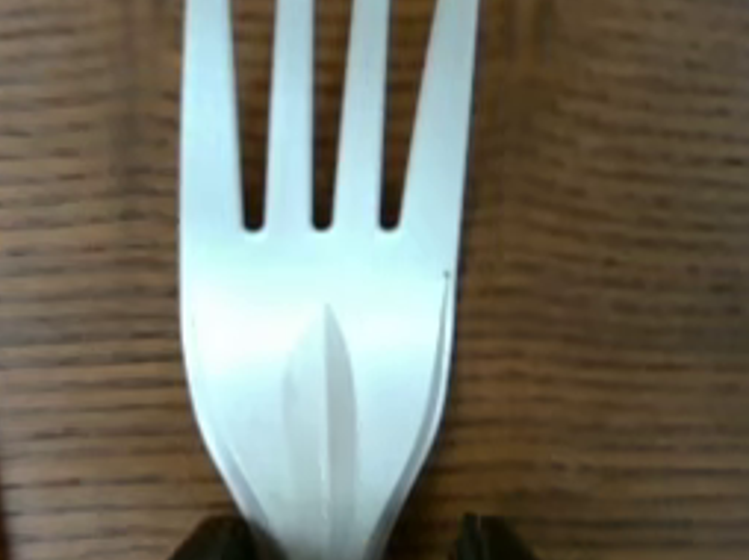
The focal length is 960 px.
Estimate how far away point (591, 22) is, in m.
0.093
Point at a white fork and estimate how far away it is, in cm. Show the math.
Pixel: (314, 308)
Opposite edges: (180, 309), (453, 327)
Apparent size = sqrt((453 - 180)**2 + (327 - 309)**2) = 274 px
Real size ~ 2.7 cm
Distance = focal length * real size / apparent size = 960 * 2.7 / 274 = 9.5 cm
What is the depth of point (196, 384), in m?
0.095
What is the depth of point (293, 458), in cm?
9.7
